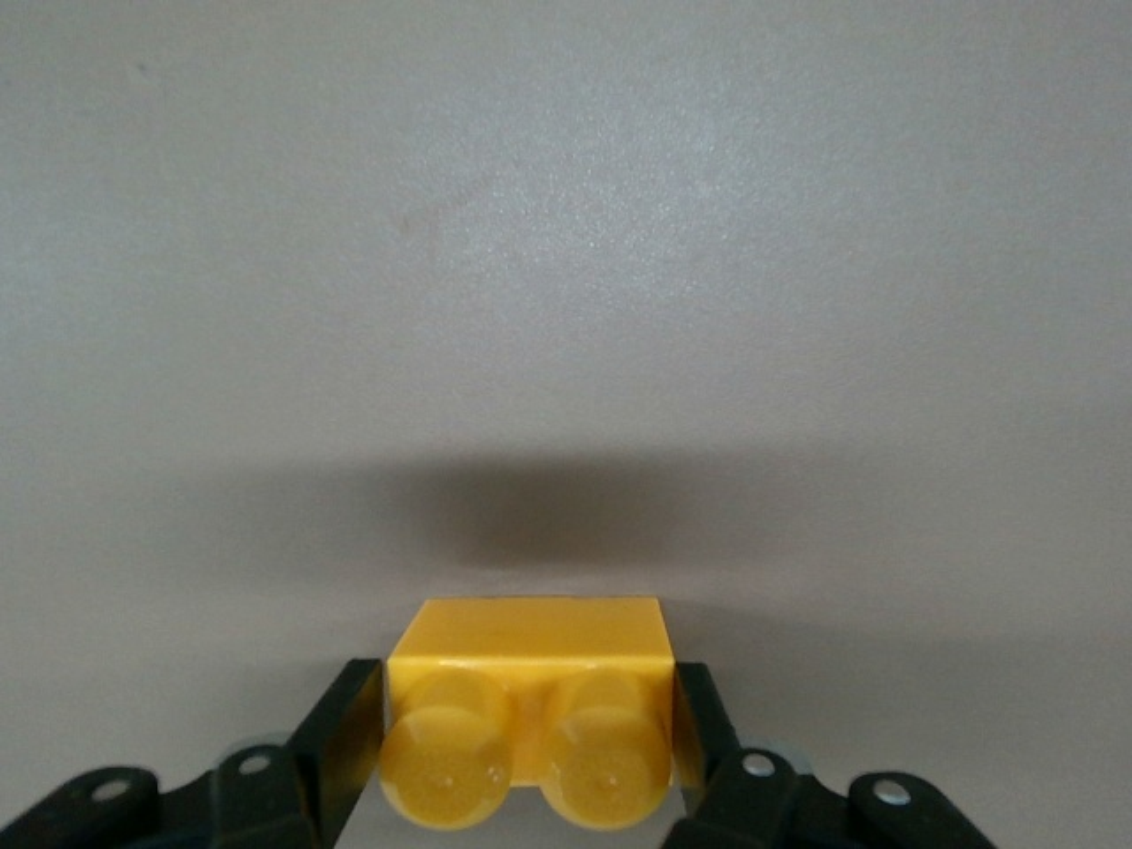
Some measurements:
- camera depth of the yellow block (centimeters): 14.5
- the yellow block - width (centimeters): 5.9
